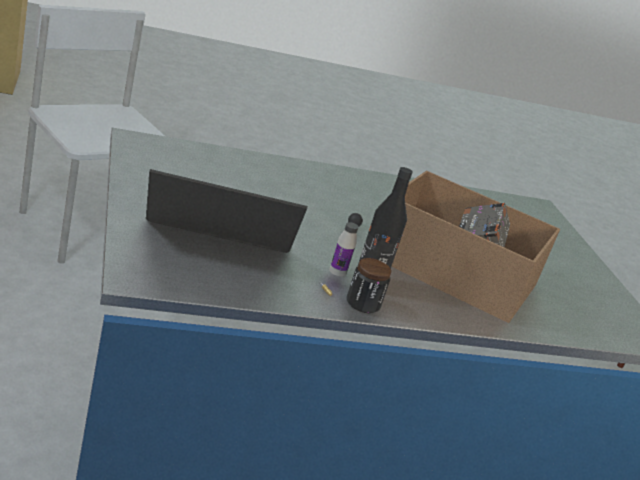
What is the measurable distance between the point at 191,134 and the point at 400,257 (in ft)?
8.99

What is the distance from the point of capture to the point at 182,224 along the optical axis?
207.1 cm

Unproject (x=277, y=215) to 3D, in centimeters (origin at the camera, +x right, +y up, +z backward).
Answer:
(-9.5, 5.5, -197.0)

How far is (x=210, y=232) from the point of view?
6.843 feet

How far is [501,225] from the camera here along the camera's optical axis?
7.058 ft

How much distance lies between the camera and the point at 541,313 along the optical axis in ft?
7.16

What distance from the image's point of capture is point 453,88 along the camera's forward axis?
6.80 m

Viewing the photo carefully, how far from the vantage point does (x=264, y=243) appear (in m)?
2.10

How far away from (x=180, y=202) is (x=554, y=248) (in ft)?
3.77

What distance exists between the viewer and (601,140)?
659.7cm

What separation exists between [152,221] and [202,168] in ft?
1.23

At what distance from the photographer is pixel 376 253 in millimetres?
2010

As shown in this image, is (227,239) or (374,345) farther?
(227,239)

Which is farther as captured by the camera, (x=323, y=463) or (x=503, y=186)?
(x=503, y=186)

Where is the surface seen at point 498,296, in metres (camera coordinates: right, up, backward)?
(0.421, -0.133, -2.087)

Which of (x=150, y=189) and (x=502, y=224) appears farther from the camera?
(x=502, y=224)

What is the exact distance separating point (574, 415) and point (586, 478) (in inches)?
7.21
